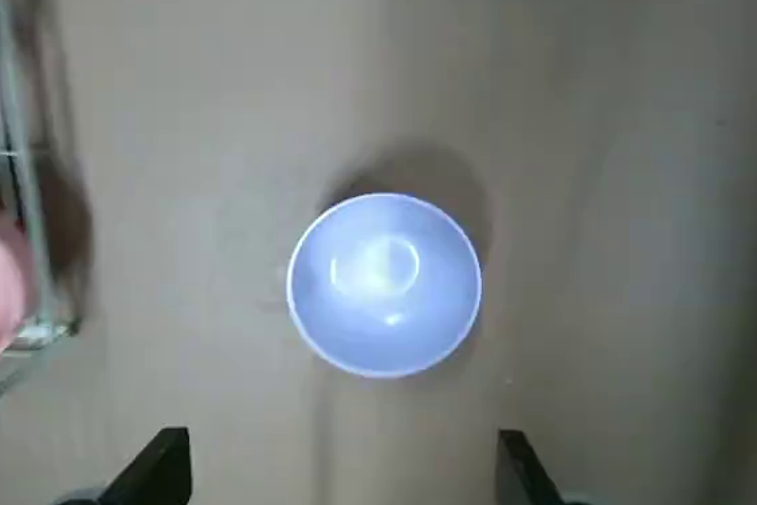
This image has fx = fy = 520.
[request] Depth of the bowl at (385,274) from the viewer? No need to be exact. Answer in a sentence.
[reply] It's about 16 inches away.
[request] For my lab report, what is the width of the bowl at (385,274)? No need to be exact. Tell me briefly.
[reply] The bowl at (385,274): about 5 inches.
